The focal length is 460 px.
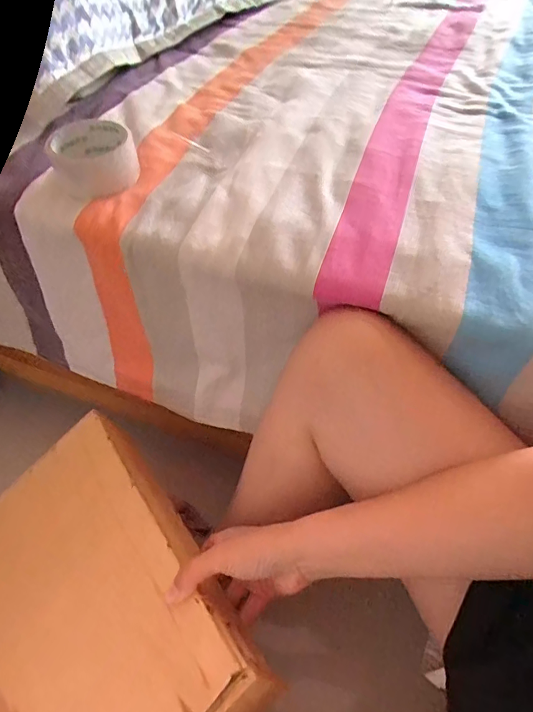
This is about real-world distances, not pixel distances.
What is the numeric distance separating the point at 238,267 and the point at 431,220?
0.183 metres

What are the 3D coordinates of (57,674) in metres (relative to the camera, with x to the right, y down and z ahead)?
(-0.182, 0.277, 0.404)

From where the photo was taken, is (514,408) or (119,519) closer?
(514,408)

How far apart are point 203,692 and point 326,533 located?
0.488 feet

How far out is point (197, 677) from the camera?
35.6 cm

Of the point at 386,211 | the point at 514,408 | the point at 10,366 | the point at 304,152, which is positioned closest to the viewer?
the point at 514,408

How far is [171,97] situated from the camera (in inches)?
25.24

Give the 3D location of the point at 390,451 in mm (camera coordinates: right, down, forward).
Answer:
(102, 78, 382)

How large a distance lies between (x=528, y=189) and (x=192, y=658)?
0.524 meters

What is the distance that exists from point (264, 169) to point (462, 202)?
20.7cm

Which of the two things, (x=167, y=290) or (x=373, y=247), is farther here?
(x=167, y=290)

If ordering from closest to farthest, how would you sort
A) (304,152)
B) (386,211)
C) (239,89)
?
(386,211)
(304,152)
(239,89)

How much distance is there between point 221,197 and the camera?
479 mm

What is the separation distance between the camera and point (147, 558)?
1.395 feet

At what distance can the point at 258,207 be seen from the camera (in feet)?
1.533

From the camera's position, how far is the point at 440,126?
1.837 ft

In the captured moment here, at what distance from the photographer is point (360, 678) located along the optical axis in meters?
0.904

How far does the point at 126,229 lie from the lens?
18.07 inches

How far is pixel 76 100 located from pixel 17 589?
611mm

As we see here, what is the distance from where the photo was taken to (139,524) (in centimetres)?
44.5

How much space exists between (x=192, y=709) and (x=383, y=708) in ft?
2.404

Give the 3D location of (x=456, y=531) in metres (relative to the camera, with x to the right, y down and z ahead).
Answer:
(0.133, 0.123, 0.325)
